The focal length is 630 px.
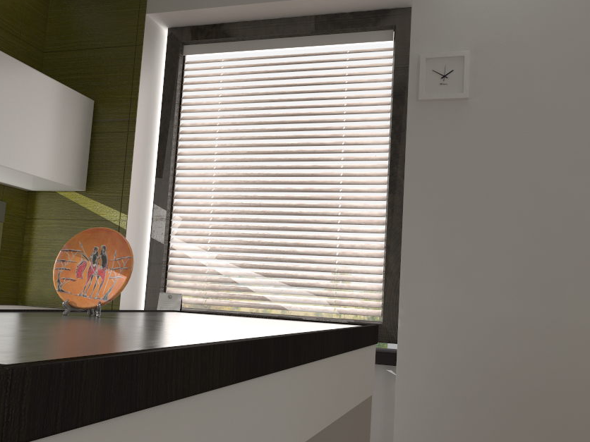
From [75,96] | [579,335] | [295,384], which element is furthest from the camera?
[75,96]

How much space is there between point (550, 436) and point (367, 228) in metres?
1.06

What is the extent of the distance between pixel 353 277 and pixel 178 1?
4.91 feet

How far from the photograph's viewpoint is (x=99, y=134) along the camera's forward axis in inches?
115

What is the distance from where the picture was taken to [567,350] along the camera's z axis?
83.3 inches

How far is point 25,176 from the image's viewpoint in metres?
2.59

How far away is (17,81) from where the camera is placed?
2.46 m

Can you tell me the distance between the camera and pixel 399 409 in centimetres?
225

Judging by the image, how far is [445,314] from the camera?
88.5 inches

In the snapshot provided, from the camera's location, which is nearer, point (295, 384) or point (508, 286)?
point (295, 384)

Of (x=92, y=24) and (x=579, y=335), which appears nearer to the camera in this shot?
(x=579, y=335)

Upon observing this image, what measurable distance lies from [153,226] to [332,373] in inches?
72.3

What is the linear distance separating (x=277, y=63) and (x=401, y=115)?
65 cm

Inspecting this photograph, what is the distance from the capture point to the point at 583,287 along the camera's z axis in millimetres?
2130

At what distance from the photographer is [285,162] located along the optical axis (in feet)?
43.4

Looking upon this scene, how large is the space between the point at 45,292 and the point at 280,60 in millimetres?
11114

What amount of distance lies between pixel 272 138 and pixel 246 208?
980 cm

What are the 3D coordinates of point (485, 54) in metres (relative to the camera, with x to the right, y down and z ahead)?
(0.70, -0.62, 2.34)

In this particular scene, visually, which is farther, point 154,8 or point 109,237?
point 154,8

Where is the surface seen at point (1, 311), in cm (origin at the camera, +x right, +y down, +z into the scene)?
(-60, 19, 127)

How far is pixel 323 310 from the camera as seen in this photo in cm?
269

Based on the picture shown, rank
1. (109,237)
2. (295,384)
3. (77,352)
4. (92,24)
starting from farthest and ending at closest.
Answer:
(92,24) → (109,237) → (295,384) → (77,352)

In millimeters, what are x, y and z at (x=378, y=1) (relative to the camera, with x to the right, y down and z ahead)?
(357, -938, 2699)
